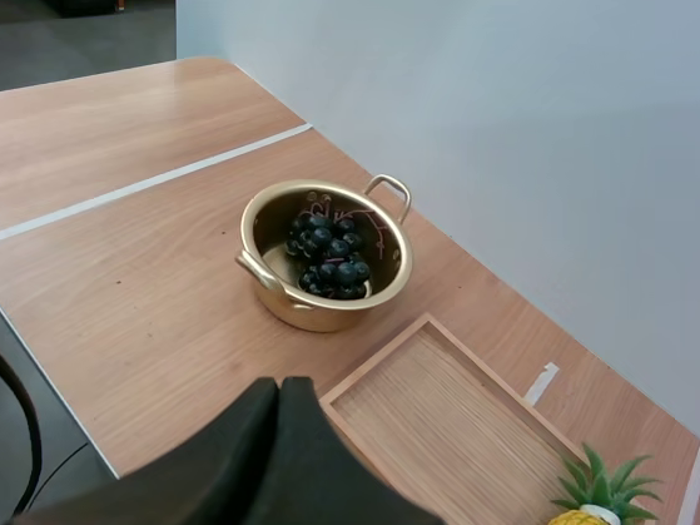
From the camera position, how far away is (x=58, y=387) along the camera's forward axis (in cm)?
36.5

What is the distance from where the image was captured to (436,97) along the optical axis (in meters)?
0.555

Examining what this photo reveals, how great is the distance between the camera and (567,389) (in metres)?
0.512

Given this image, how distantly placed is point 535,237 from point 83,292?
0.465 meters

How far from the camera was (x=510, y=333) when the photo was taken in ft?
1.781

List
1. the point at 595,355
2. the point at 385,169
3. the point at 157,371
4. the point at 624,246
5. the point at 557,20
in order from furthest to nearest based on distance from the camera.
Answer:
the point at 385,169 → the point at 595,355 → the point at 624,246 → the point at 557,20 → the point at 157,371

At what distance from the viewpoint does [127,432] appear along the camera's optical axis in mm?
358

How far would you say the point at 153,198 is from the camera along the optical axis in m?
0.525

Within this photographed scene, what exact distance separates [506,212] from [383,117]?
0.195 meters

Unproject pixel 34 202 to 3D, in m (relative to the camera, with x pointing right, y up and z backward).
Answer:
(-0.316, 0.060, -0.473)

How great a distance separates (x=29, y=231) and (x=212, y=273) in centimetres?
17.5

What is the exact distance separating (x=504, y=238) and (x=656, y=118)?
19.8 centimetres

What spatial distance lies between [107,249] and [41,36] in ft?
6.069

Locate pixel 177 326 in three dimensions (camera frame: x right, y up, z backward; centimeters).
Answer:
(-15.5, -5.7, -43.0)

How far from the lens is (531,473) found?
424 millimetres

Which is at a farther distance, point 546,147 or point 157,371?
point 546,147

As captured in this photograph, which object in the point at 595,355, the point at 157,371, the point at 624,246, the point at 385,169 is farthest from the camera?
the point at 385,169

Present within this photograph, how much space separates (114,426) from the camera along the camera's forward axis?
358 millimetres

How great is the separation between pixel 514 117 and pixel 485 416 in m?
0.302

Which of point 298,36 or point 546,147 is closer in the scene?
point 546,147

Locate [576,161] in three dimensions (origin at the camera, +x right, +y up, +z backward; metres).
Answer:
(0.224, 0.100, -0.483)

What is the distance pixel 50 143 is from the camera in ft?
1.751

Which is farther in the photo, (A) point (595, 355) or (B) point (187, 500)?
(A) point (595, 355)
